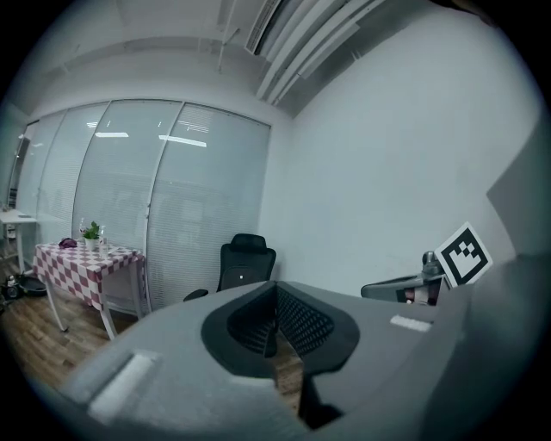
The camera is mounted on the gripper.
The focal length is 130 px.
From the chair located at (250, 247) to the surface at (325, 184) it is 87 cm.
Taking depth into account, the surface at (390, 266) and the surface at (228, 134) are 177 cm apart.
Depth-wise, the surface at (185, 232) exceeds the surface at (334, 229) by 23 cm.
Looking at the surface at (390, 266) and the chair located at (250, 247), the one further back is the chair located at (250, 247).
Between the surface at (325, 184) and the surface at (228, 134), the one that lies farther from the camera is the surface at (228, 134).
Relative to the camera, the surface at (362, 110) sits at a depth of 67 cm.
From the surface at (269, 274) to the surface at (185, 232) it is 89 cm.
The surface at (269, 274) has a depth from the camera of 115 cm.
